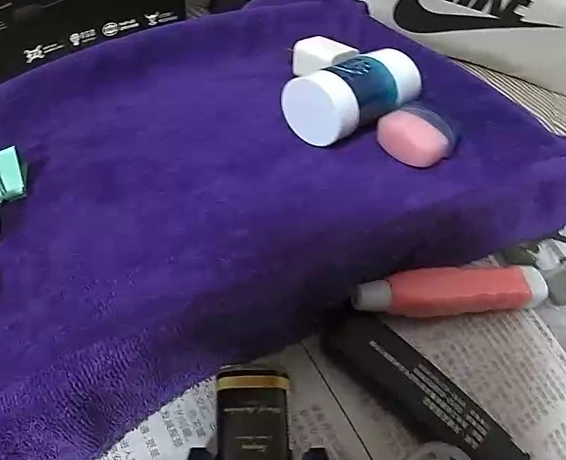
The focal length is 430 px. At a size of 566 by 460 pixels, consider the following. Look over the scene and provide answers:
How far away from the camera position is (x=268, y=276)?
0.114m

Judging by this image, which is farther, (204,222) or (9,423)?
(204,222)

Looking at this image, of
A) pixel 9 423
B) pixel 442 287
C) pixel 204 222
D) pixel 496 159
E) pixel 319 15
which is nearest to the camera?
pixel 9 423

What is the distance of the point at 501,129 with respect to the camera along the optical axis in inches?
8.22

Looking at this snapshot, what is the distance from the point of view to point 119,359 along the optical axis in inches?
3.87

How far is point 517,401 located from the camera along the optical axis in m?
0.130

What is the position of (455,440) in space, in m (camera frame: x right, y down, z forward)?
(0.052, 0.059, 0.109)

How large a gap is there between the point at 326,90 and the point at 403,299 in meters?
0.100

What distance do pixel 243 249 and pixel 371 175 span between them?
0.242ft

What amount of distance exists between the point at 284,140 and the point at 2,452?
178mm

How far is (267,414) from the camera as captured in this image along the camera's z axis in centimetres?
11.4

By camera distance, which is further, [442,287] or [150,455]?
[442,287]

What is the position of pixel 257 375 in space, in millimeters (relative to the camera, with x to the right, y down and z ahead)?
(-8, 43, 122)

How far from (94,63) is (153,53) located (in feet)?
0.118

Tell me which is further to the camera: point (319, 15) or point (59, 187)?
point (319, 15)

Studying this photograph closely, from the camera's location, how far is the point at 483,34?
11.72 inches

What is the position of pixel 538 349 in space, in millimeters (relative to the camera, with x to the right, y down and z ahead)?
(103, 40, 146)

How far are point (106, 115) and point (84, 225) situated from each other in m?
0.090

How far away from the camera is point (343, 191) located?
0.619ft

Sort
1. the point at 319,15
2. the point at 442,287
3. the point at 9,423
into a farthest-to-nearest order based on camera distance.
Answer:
the point at 319,15 → the point at 442,287 → the point at 9,423

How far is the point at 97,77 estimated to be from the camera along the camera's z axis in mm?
234

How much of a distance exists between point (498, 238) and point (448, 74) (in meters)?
0.115

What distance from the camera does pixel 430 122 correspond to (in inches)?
7.97
